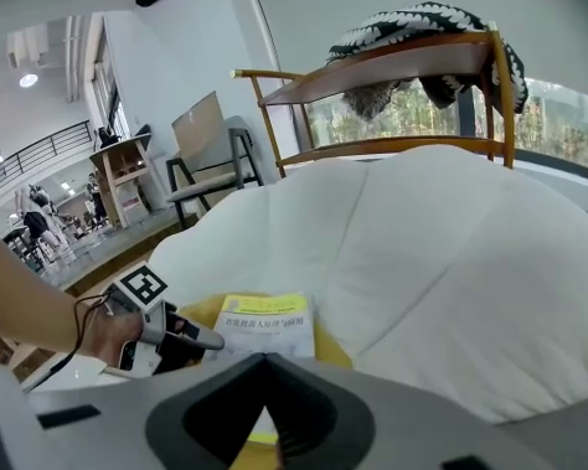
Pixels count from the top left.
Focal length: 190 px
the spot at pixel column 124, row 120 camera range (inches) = 98.4
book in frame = Yes.
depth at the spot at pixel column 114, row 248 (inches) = 43.8
